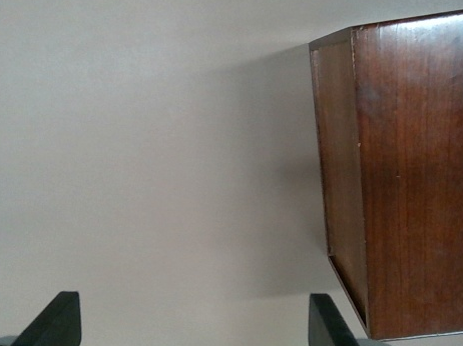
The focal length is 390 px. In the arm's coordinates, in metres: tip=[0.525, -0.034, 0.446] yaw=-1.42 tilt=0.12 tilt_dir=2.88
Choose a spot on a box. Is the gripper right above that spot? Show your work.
Box: at (436, 173)
Going straight down, the gripper lands at: (226, 149)
Offset right in the image ≈ 0.218 m
Offset up in the image ≈ 0.005 m (measured parallel to the ground, though from here the point appears below the landing spot)
Image right, in the arm's axes = (cos(yaw), sin(yaw)) = (cos(-1.42), sin(-1.42)) = (0.150, -0.989)
Image up, in the arm's axes = (-sin(yaw), cos(yaw)) = (0.989, 0.150)
Move = offset right × image right + offset up × image up = 0.218 × (0.150, -0.989) + 0.005 × (0.989, 0.150) = (0.038, -0.215) m
Target = tip + move = (0.525, -0.034) + (0.038, -0.215) = (0.563, -0.249) m
Distance to move = √(0.038² + (-0.215)²) = 0.218 m
Lined up (within 0.02 m)? 0.218 ≥ 0.02, so no
